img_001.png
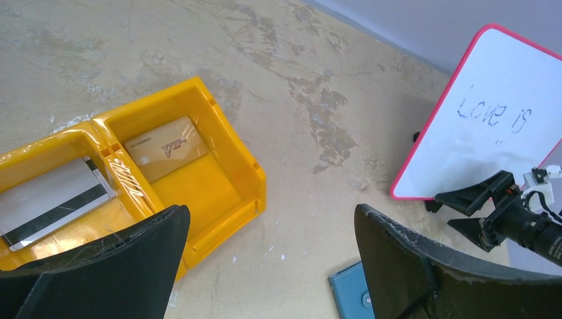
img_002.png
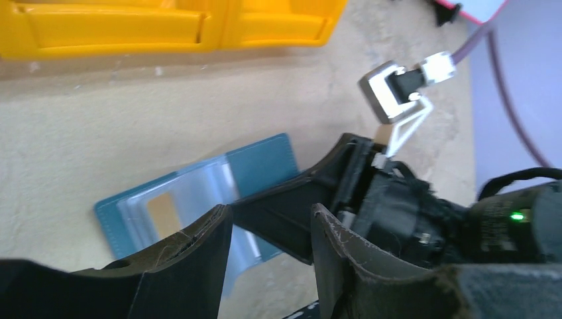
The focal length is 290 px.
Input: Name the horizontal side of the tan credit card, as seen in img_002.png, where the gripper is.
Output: right
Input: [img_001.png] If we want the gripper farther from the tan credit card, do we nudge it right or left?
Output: right
